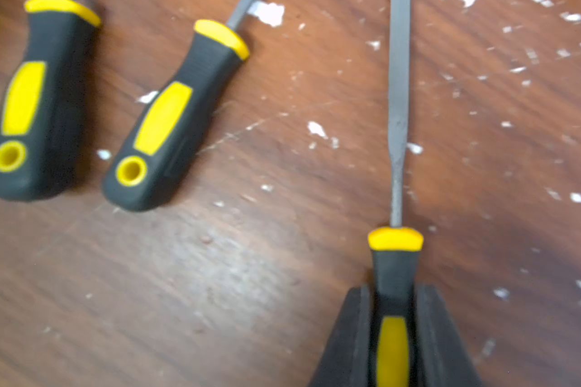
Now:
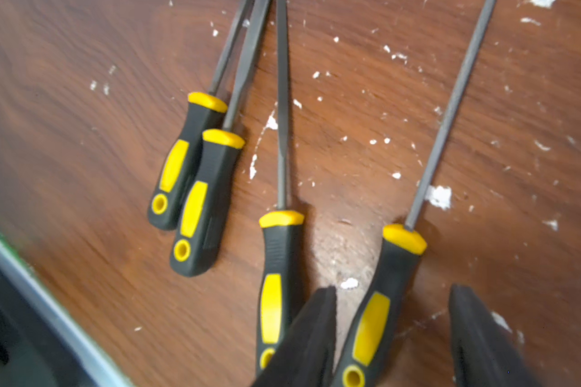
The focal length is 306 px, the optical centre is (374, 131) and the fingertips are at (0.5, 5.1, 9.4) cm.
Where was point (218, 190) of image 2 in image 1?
out of view
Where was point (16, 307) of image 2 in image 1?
out of view
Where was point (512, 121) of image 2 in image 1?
out of view
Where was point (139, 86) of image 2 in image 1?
out of view
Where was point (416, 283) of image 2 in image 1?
[233, 94]
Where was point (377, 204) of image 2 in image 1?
[198, 15]
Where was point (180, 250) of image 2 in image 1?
out of view
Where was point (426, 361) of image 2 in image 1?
[236, 173]
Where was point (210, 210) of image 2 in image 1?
out of view
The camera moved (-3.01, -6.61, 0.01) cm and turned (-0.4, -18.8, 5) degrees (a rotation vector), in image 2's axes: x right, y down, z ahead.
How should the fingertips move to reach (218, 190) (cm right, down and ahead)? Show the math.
In image 1: out of view, so can't triangulate
Estimated depth ≈ 14.2 cm
Right of the camera ≈ -7.3 cm
Down from the camera ≈ 2.6 cm
From the fingertips = (right, down, depth) - fingertips = (-7.3, 2.6, 14.2) - (0.5, 5.1, 9.4) = (-7.8, -2.5, 4.8) cm
If I closed now, would that point be between the fingertips? no
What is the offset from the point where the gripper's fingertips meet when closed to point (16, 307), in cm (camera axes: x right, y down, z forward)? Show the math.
In image 1: out of view, so can't triangulate
Estimated depth ≈ 16.4 cm
Right of the camera ≈ -19.3 cm
Down from the camera ≈ 8.8 cm
From the fingertips = (right, down, depth) - fingertips = (-19.3, 8.8, 16.4) - (0.5, 5.1, 9.4) = (-19.8, 3.7, 7.0) cm
If I closed now, would that point be between the fingertips? no
